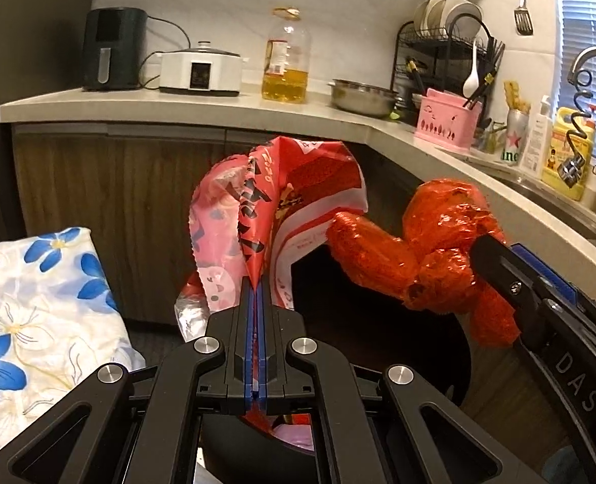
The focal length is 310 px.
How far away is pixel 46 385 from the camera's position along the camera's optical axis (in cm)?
16.8

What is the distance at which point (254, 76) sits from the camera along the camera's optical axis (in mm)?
1064

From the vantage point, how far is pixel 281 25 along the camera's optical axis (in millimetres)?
832

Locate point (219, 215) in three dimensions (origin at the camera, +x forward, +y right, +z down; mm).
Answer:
(128, -33, -11)

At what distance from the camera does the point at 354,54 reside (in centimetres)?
109.7

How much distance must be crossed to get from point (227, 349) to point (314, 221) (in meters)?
0.104

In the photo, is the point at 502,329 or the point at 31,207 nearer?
the point at 502,329

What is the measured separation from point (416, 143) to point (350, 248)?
20.00 inches

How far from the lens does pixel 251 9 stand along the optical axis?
0.929 m

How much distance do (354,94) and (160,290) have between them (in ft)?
2.966

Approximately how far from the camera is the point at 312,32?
102.2 cm

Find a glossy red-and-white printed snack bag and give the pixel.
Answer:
(274, 221)

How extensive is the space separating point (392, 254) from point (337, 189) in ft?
0.163

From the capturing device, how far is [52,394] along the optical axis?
0.164m

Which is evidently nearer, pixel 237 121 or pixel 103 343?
pixel 103 343

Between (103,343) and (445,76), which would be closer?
(103,343)

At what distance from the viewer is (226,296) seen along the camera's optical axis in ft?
0.381

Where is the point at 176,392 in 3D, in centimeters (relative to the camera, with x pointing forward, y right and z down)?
(6.2, -2.7, 3.6)
